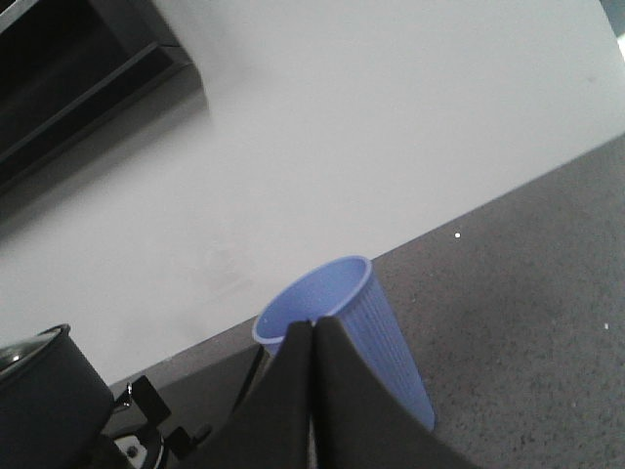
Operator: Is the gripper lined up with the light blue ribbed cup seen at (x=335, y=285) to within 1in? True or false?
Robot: false
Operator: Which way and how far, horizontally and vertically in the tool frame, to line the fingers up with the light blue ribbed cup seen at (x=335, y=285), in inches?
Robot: 0.6in to the right; 3.0in down.
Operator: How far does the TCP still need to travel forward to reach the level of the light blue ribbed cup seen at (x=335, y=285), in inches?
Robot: About 7.0in.
